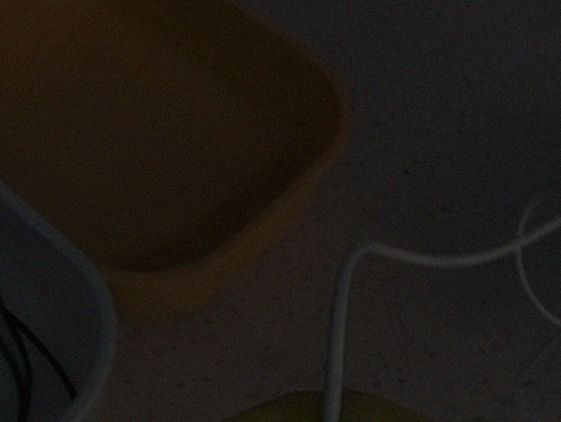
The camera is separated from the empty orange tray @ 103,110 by 439mm.
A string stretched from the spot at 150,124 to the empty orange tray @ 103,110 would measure 29mm.
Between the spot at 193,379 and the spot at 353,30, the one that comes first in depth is the spot at 193,379.
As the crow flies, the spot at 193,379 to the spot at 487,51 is 288mm.
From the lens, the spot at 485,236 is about 418mm away.
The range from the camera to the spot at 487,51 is 496mm.
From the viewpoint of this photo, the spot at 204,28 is 434mm away.
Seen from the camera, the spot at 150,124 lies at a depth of 436mm.
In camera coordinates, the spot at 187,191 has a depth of 414mm.
